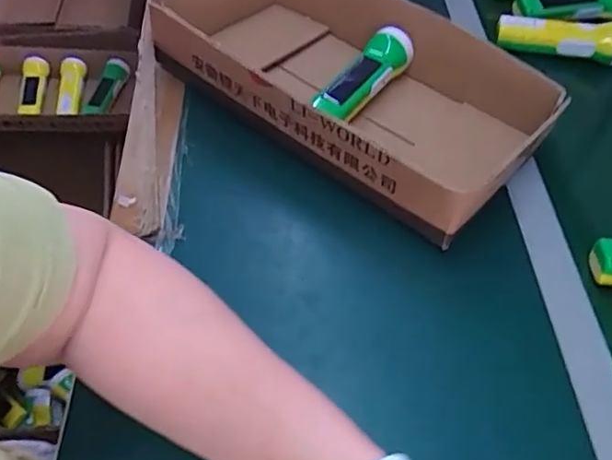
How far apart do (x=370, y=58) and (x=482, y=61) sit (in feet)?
0.411

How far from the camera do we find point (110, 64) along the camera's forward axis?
1285 millimetres

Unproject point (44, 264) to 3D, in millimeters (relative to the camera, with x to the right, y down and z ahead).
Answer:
(-129, 17, 293)

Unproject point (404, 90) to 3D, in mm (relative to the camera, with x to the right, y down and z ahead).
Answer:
(122, -170, 698)

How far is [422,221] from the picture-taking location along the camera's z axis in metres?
0.527

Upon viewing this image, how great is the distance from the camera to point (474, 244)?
0.540m

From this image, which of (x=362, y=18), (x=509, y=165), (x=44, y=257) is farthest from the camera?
(x=362, y=18)

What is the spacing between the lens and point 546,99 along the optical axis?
0.612 metres

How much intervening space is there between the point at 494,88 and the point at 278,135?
0.251 metres

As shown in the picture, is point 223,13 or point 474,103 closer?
point 474,103

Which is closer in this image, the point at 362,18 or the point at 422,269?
the point at 422,269

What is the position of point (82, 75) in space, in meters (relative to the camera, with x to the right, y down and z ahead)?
(-0.489, -0.340, 1.296)

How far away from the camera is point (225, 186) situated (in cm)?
58.1

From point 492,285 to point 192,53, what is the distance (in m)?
0.385

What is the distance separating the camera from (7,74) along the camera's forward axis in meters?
1.309

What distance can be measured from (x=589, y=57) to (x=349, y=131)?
457mm

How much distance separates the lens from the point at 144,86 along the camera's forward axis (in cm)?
61.3

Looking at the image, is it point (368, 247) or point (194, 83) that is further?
point (194, 83)

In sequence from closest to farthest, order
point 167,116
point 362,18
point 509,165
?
point 509,165, point 167,116, point 362,18

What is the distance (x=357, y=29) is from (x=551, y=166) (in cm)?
33.6

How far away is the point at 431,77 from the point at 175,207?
33.8 cm

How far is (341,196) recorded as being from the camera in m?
0.556

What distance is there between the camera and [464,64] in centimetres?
63.7
